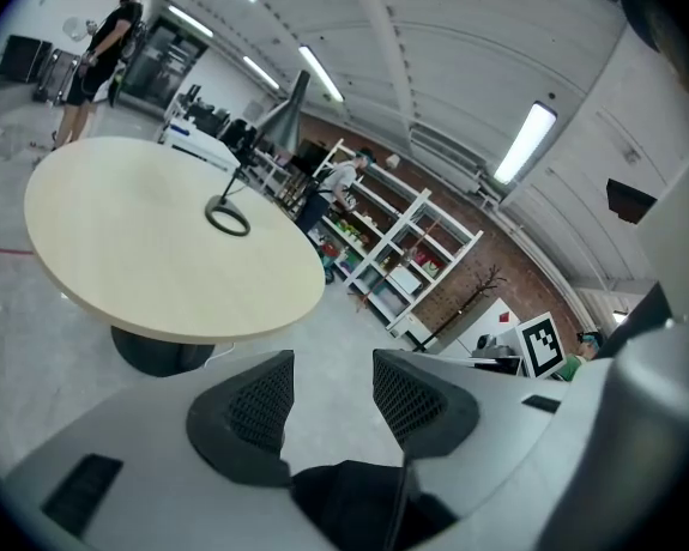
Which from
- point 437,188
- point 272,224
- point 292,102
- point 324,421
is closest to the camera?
point 292,102

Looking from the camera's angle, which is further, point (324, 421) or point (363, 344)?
point (363, 344)

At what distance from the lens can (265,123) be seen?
0.325 meters

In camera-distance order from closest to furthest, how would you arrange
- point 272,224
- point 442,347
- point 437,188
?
point 272,224 → point 442,347 → point 437,188

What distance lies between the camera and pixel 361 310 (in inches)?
106.49

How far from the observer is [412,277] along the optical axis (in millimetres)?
2670

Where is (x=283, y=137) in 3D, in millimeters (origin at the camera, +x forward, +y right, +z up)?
(370, -151, 351)

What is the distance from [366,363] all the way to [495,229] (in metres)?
3.017

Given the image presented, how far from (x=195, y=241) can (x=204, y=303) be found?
170 mm

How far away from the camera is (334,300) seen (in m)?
2.369

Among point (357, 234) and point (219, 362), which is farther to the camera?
point (357, 234)

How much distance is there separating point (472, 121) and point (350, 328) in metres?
2.960

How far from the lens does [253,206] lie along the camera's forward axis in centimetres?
71.1

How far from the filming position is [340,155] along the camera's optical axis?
3364 millimetres

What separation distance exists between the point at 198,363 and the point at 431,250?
10.719ft

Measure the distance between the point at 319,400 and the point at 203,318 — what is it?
112.1cm

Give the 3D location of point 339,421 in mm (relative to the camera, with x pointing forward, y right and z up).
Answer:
(1013, -17, -949)

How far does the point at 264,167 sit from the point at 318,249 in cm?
375.8

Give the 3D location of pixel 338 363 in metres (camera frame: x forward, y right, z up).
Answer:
(1.470, -0.044, -0.752)

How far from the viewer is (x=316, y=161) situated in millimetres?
3498

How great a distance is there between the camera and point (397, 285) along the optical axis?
2.754m

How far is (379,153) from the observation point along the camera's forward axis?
334.4 cm

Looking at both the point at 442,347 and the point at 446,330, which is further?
the point at 446,330
